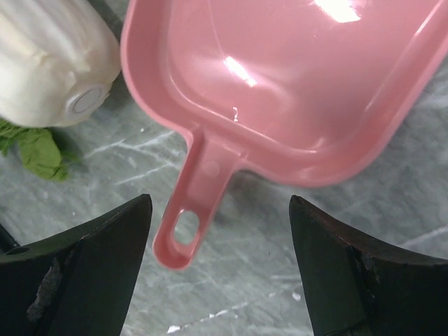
width of the thin pink handle in cm? Number only. 2.6
Depth estimate for the dustpan, please. In cm, please. Number only. 14.8
